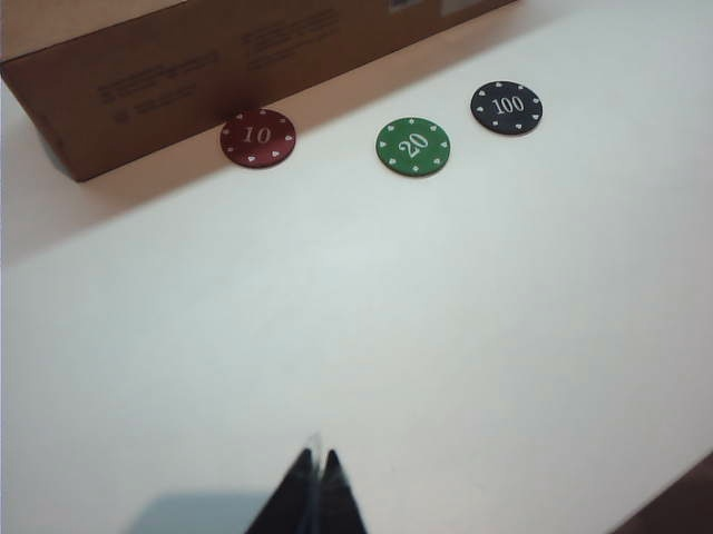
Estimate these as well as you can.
### how far away is the brown rectangular box at (168, 67) from the point at (452, 295)
(Unit: cm)
It's about 16.2 cm.

### What's the depth to the brown rectangular box at (168, 67), in cm?
Roughly 22.6 cm.

### camera to the dark-red chip at (257, 138) distance pls
(Unit: cm)
25.9 cm or so.

### camera to the point at (653, 225) distance pls
(Unit: cm)
About 24.3 cm from the camera.

### camera to the point at (133, 99) distance pls
(Unit: cm)
22.8 cm or so.

### Compared with the point at (631, 253), is the point at (119, 503) farther from the camera?
No.

### What depth would a depth sensor at the camera report for the point at (175, 488), in cm?
18.0 cm or so.

